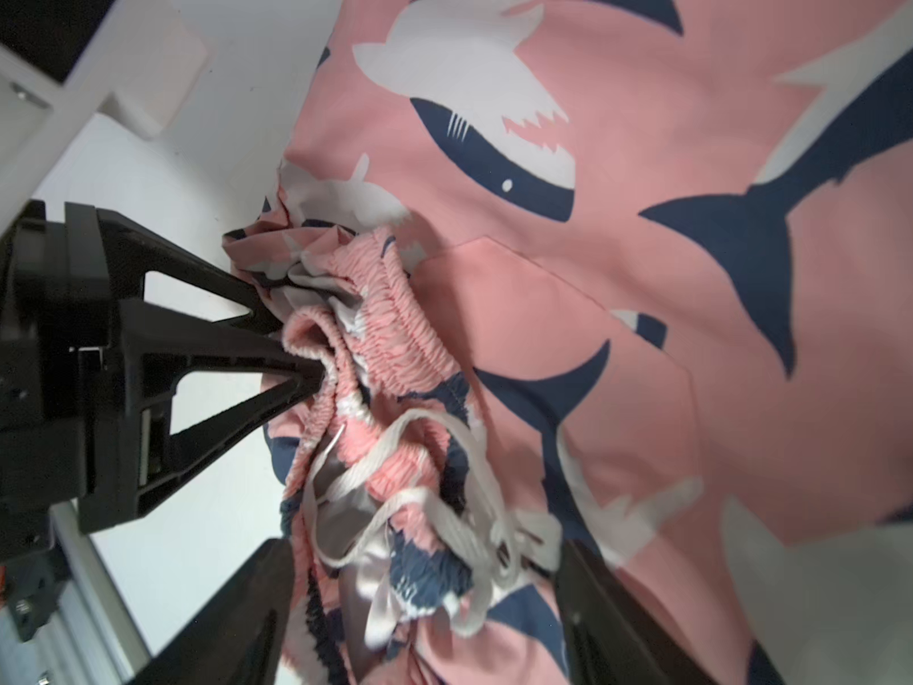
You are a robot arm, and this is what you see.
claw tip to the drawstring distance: 48 mm
